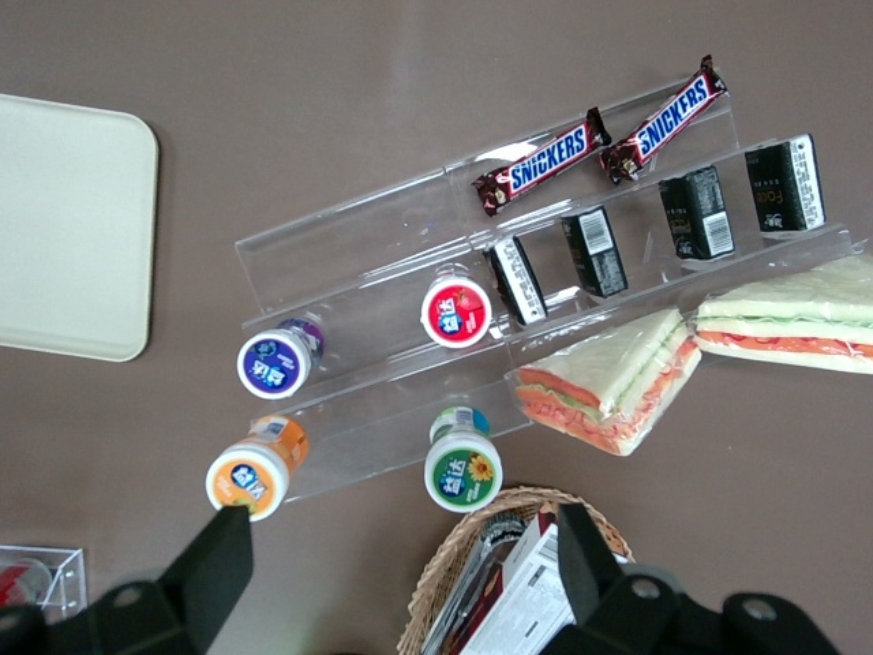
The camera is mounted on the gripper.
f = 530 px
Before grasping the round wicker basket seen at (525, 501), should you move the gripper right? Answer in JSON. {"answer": true}
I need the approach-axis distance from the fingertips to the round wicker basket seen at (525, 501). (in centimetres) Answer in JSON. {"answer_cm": 38.9}
